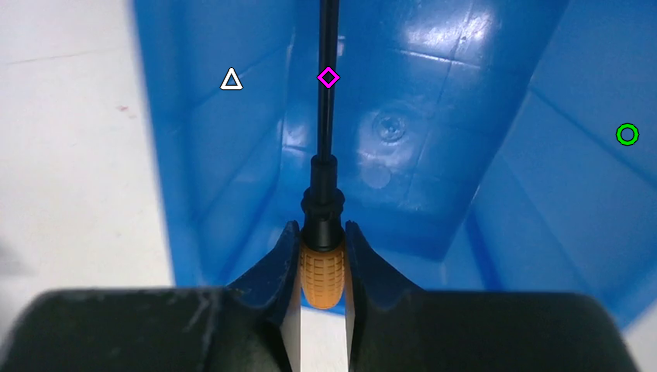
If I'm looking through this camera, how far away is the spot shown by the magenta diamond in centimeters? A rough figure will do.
roughly 10 cm
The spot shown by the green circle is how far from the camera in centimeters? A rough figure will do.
roughly 11 cm
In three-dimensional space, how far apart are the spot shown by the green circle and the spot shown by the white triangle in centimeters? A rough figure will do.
roughly 13 cm
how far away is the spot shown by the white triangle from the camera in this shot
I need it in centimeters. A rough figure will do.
roughly 12 cm
